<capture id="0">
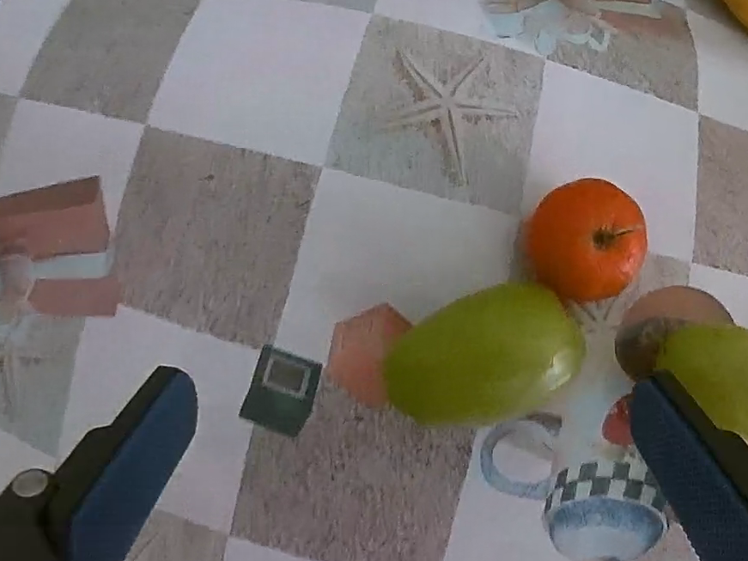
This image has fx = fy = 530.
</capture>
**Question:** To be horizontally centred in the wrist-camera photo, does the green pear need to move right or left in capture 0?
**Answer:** Left

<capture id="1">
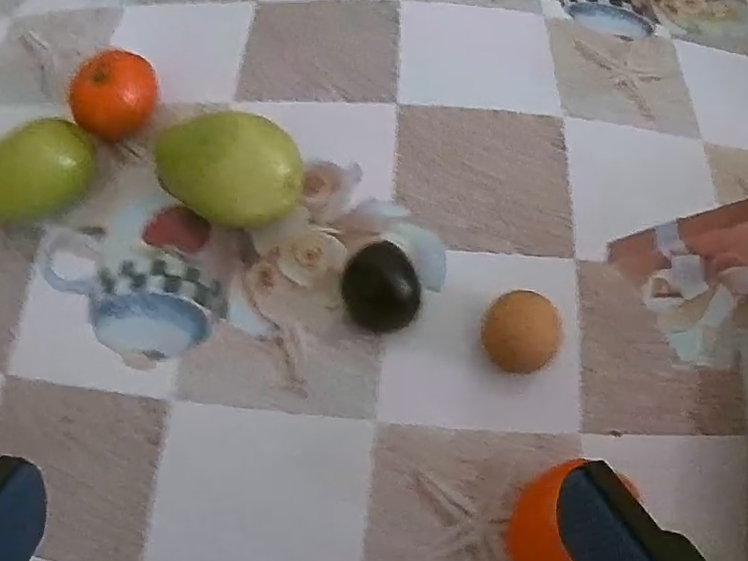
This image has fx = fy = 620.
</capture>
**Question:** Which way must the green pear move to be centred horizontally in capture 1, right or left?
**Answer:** Right

